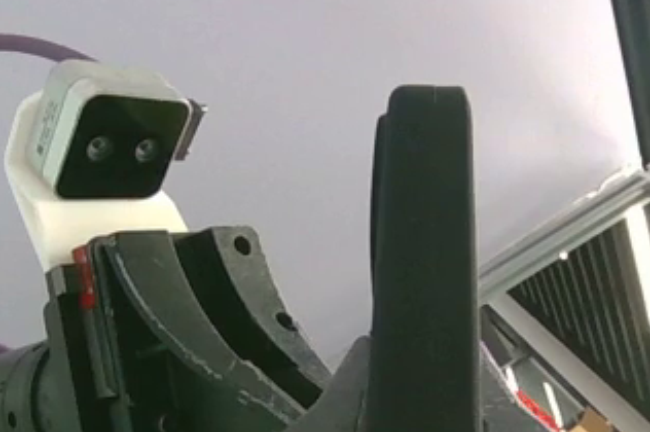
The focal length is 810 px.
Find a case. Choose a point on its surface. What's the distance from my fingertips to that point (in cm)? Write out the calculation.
Where the fingertips would meet: at (421, 352), depth ≈ 14.9 cm
Case: at (424, 231), depth ≈ 9.7 cm
Forward = object depth - fingertip depth = 9.7 - 14.9 = -5.2 cm
Right of the fingertips ≈ 0.1 cm
Down from the fingertips ≈ -2.1 cm
Distance = √(forward² + right² + down²) = √((-5.2)² + 0.1² + (-2.1)²) = 5.6 cm
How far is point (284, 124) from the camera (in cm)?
80.0
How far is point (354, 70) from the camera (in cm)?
80.9
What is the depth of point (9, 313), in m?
0.761
